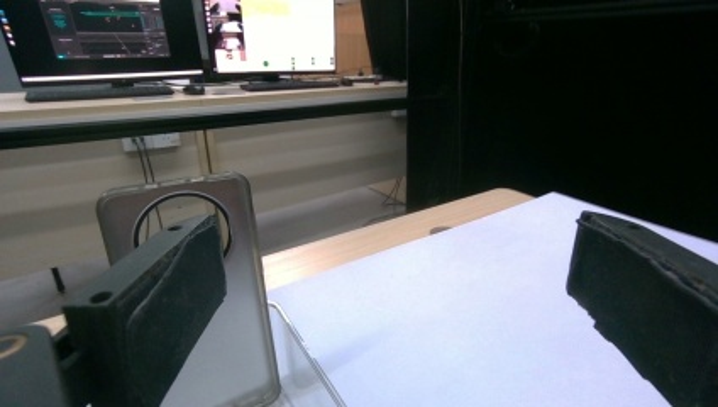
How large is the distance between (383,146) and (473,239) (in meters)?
1.54

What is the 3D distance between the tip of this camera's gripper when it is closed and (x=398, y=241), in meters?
0.42

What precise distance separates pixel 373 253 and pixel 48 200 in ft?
3.92

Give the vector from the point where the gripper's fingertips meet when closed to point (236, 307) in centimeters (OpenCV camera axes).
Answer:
(-9.0, 6.1, 12.6)

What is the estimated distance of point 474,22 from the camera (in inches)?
55.84

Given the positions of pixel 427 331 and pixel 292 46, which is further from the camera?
pixel 292 46

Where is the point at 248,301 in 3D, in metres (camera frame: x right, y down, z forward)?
(-0.073, 0.064, 0.241)

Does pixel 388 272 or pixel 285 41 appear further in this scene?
pixel 285 41

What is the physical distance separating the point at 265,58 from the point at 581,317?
1.75 metres

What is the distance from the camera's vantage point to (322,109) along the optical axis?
3.960 ft

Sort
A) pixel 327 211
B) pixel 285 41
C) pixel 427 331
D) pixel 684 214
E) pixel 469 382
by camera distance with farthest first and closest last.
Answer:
pixel 327 211 > pixel 285 41 > pixel 684 214 > pixel 427 331 > pixel 469 382

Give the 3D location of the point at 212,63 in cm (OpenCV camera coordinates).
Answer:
(-65.5, -62.3, 163.2)

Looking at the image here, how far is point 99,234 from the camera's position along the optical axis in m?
1.26

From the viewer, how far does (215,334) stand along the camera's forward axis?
0.24 meters

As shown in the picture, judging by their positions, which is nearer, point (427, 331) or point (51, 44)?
point (427, 331)

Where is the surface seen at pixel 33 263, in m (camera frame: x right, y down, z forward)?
(-1.049, 0.194, 1.171)

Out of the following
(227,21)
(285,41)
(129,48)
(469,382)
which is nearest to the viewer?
(469,382)

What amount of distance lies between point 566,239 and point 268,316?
0.42m

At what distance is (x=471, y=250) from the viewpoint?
1.539 feet

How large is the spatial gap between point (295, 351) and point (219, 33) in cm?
171.5

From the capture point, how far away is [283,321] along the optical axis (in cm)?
23.9

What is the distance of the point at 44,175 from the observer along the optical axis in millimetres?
1124

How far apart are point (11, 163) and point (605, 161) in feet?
6.10

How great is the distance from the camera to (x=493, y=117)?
1603mm

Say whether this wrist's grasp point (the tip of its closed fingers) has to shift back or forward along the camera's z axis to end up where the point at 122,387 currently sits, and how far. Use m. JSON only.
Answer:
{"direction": "back", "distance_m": 0.056}

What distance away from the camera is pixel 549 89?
136.0 cm

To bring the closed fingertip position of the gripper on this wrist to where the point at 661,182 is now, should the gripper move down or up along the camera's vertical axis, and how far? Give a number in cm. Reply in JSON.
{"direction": "up", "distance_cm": 7.1}
